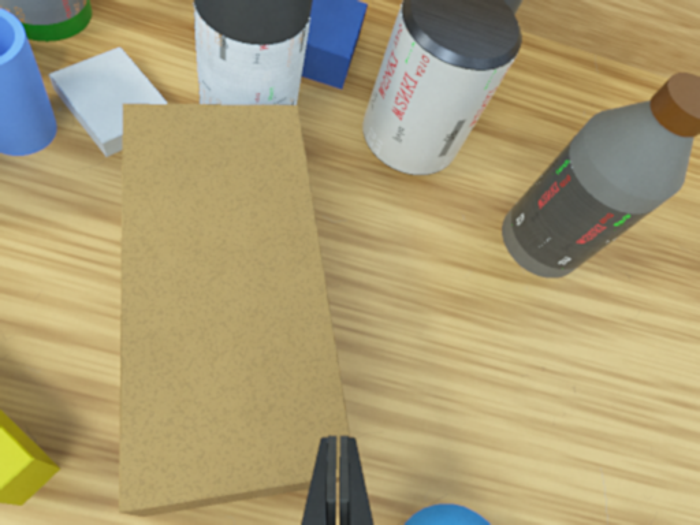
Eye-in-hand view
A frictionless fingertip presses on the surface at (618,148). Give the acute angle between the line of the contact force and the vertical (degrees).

59

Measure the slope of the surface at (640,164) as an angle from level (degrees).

59

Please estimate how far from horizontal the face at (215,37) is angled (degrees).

90

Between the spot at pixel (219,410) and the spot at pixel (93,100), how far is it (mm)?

232

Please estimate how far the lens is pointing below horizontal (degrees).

61

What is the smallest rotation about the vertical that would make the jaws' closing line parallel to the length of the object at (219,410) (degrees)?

80

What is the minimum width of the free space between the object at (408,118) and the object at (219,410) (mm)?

64

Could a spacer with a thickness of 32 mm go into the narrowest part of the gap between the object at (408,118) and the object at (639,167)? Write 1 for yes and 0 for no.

1

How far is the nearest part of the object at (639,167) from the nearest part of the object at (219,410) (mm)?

147

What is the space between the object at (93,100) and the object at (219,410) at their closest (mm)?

23

